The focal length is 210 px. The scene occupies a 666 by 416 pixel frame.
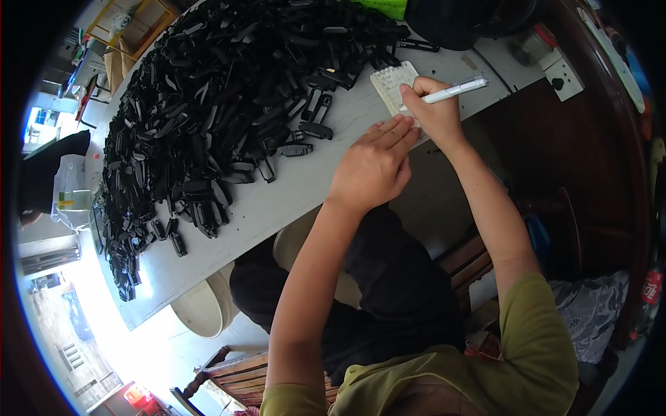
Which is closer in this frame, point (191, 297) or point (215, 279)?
point (215, 279)

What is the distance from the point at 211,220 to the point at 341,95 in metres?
0.28

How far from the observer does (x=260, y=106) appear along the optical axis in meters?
0.26

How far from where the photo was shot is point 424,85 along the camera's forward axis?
0.715 feet

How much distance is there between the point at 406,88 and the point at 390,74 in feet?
0.20

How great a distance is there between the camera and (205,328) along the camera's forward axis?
2.066ft

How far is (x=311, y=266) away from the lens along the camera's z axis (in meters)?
0.23

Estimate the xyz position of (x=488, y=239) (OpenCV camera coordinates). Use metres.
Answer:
(0.213, 0.045, 0.266)

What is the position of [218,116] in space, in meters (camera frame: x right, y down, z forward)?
(-0.183, -0.134, 0.245)

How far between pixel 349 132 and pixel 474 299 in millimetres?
607

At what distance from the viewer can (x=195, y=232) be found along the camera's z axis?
0.31 meters

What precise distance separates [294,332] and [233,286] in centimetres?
28.5

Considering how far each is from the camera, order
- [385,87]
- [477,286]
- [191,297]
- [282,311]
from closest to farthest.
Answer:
[282,311] → [385,87] → [477,286] → [191,297]

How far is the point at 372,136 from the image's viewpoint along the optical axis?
0.26 m

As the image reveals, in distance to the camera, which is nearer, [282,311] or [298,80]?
[282,311]

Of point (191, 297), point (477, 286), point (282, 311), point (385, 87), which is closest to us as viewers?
point (282, 311)

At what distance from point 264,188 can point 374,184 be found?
0.528ft

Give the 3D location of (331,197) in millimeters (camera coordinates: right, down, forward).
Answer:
(-17, -15, 263)

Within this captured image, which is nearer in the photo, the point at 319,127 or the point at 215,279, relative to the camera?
the point at 319,127

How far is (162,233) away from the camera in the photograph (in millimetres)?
308

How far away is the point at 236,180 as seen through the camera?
28.4cm

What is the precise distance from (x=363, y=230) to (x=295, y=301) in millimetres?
159

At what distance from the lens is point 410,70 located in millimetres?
265
